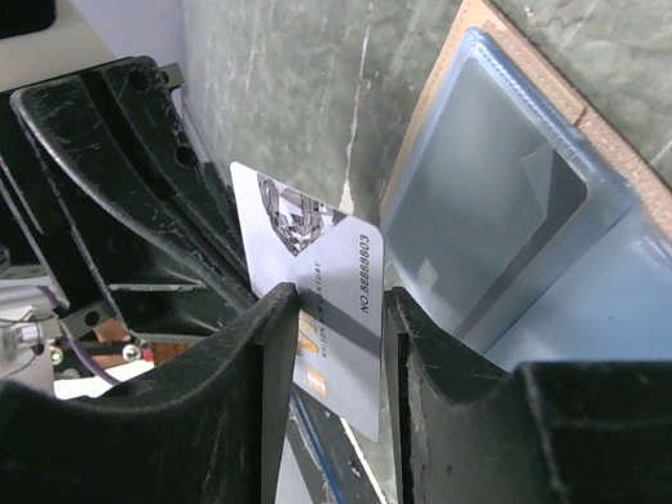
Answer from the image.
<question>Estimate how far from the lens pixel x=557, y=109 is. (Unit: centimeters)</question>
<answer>about 12.7 cm</answer>
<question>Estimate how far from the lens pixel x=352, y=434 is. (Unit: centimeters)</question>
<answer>about 31.0 cm</answer>
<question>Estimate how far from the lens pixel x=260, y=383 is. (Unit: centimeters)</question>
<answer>about 8.5 cm</answer>
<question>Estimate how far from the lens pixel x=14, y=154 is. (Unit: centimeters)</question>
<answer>about 17.6 cm</answer>
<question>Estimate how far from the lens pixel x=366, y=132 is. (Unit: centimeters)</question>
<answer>about 23.4 cm</answer>
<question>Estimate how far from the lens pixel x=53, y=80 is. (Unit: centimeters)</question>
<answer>about 17.3 cm</answer>
